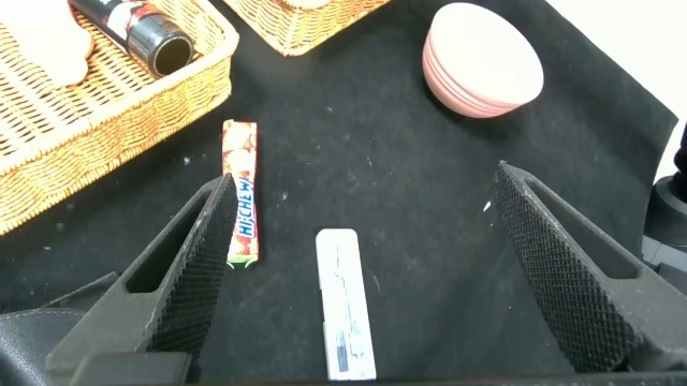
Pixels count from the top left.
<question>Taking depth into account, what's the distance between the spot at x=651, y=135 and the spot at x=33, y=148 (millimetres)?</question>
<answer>774 mm</answer>
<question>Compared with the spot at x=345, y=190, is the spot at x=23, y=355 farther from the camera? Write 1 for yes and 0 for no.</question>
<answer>0</answer>
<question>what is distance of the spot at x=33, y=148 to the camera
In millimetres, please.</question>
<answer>208 mm</answer>
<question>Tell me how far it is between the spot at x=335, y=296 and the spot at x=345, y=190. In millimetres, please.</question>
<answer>105 mm</answer>
